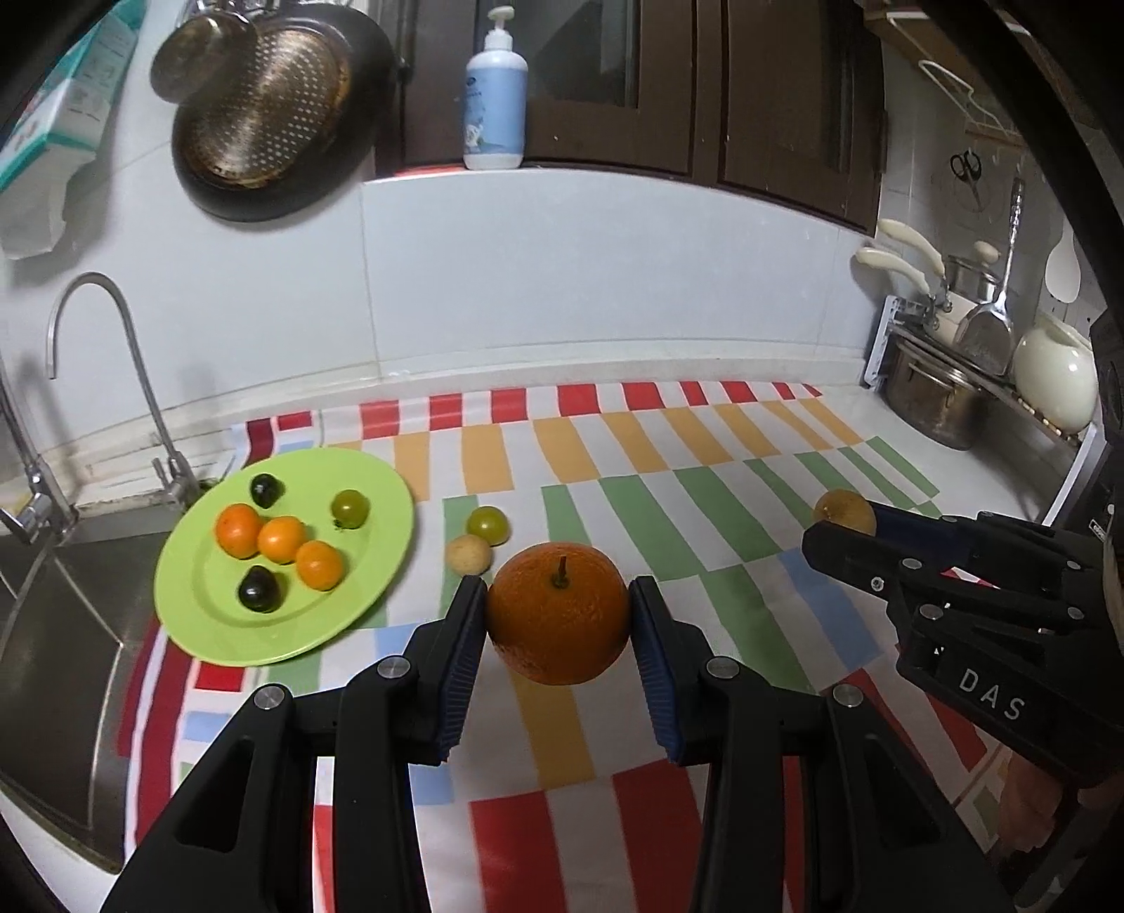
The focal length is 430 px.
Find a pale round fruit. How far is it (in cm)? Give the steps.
Position in the image: (469, 555)
Edges: (445, 554), (492, 554)
Apparent size = 492 - 445 = 47 px
True size ≈ 2.9 cm
Depth = focal length * true size / apparent size = 430 * 2.9 / 47 = 26.5 cm
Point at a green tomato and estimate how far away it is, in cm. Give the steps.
Position in the image: (489, 525)
Edges: (470, 514), (509, 535)
Apparent size = sqrt((509 - 470)^2 + (535 - 514)^2) = 44 px
True size ≈ 2.9 cm
Depth = focal length * true size / apparent size = 430 * 2.9 / 44 = 28.3 cm
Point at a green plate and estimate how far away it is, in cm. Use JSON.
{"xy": [211, 633], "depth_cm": 19.3}
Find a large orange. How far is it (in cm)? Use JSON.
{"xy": [559, 613], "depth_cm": 10.0}
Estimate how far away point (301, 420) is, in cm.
38.8
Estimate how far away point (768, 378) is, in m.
0.523
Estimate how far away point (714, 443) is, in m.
0.408
